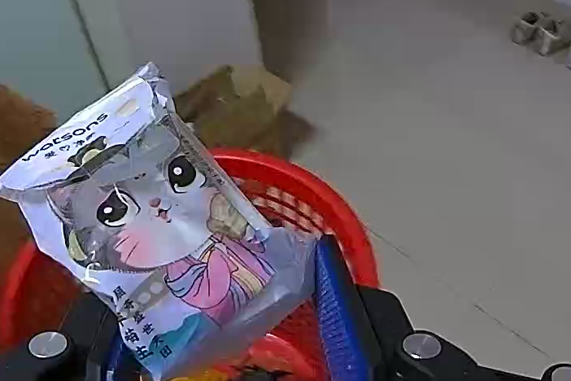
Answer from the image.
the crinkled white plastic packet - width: 3.5 cm
